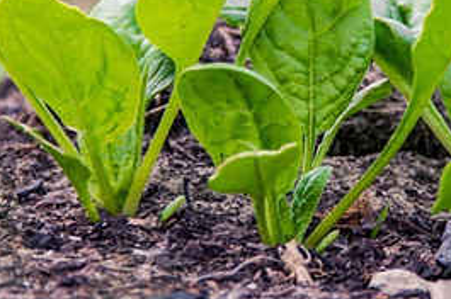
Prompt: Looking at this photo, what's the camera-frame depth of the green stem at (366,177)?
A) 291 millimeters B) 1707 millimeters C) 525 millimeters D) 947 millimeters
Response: C)

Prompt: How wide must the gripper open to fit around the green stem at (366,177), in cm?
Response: 0.4 centimeters

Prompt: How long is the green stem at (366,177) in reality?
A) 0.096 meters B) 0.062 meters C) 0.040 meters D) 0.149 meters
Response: B)

